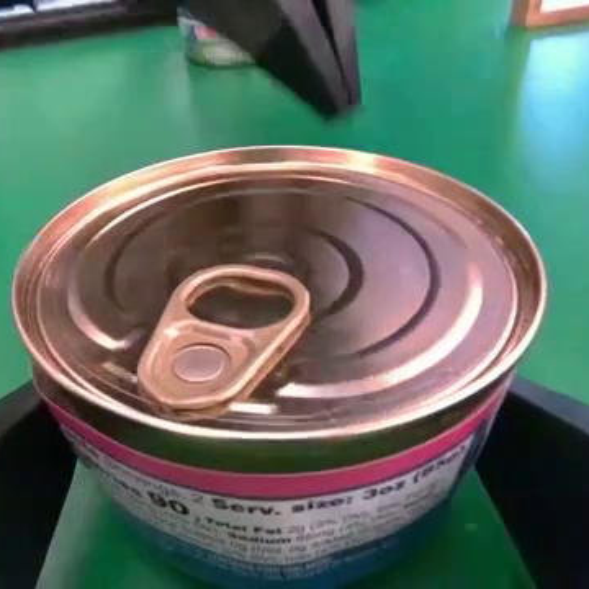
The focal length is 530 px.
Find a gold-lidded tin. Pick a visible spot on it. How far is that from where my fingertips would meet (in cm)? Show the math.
Where the fingertips would meet: pixel (275, 387), depth ≈ 10.9 cm
Gold-lidded tin: pixel (277, 354), depth ≈ 7.4 cm
Ahead = object depth − fingertip depth = 7.4 − 10.9 = -3.5 cm
Right of the fingertips ≈ -0.3 cm
Down from the fingertips ≈ -1.1 cm
Distance = √(ahead² + right² + down²) = √((-3.5)² + (-0.3)² + (-1.1)²) = 3.7 cm
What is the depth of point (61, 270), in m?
0.092
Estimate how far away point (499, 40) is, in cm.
35.7
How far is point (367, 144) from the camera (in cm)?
24.3
